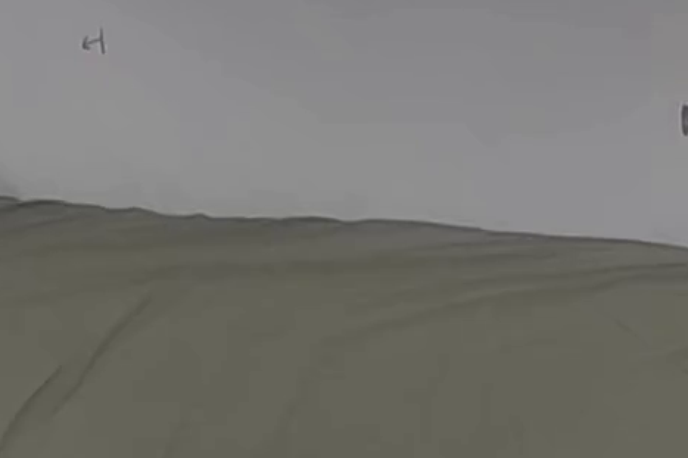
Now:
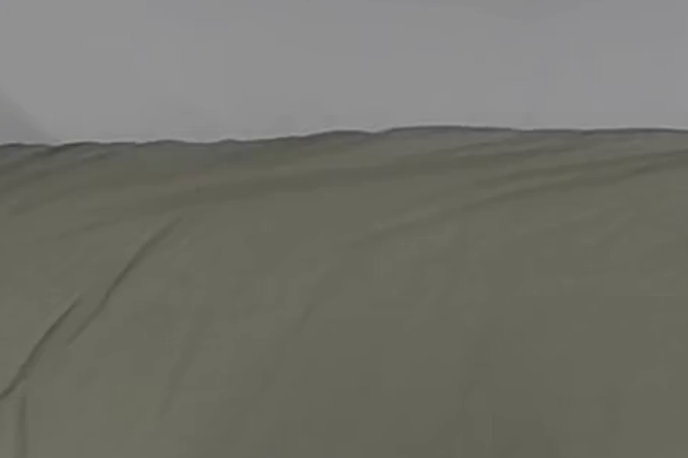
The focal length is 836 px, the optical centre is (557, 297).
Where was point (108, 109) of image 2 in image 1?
[78, 169]
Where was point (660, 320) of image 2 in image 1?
[641, 436]
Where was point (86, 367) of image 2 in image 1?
[69, 442]
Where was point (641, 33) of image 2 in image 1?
[615, 144]
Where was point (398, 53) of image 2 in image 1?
[375, 145]
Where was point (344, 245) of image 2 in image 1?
[325, 338]
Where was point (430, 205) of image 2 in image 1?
[409, 303]
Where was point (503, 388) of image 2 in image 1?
out of view
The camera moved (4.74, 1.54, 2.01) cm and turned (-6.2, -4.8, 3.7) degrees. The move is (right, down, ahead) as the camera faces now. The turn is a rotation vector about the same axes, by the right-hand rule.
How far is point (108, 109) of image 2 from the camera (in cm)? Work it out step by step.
In image 1: (78, 169)
Lens distortion: too large to triangulate
Depth ≈ 131.8 cm
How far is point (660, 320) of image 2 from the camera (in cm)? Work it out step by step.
In image 1: (641, 436)
Lens distortion: small
Without the rotation = (641, 436) rotated by (6.2, 4.8, -3.7) degrees = (717, 338)
Disparity in x = 717 - 660 = 57 px
Pixels from centre = 717 - 557 = 160 px
Depth = (focal length * move right - pixels from centre * move ahead) / disparity = (836 * 4.74 - 160 * 2.01) / 57 = (3962.64 - 321.6) / 57 = 3641.04 / 57 = 63.9 cm
